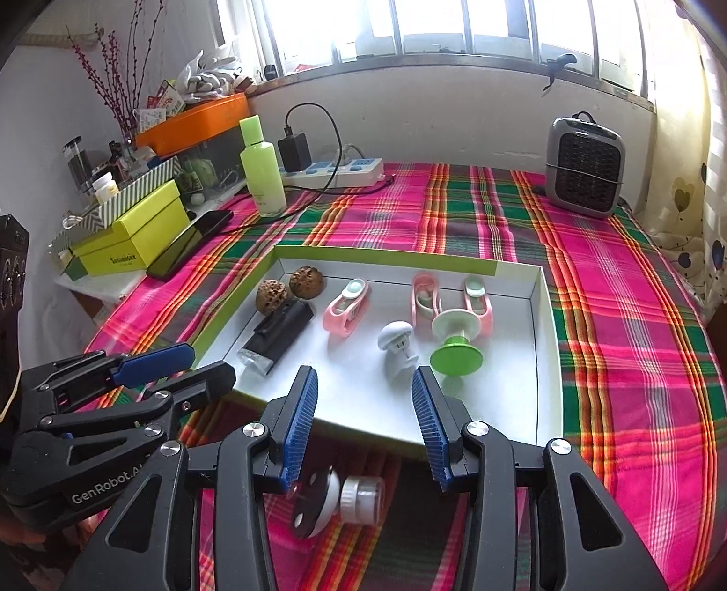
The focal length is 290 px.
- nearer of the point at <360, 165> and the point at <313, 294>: The point at <313, 294>.
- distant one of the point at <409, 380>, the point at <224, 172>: The point at <224, 172>.
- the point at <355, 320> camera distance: 22.5 centimetres.
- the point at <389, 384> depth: 18.4 centimetres.
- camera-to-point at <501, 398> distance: 16.1 centimetres.
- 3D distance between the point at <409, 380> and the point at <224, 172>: 61.8 centimetres.
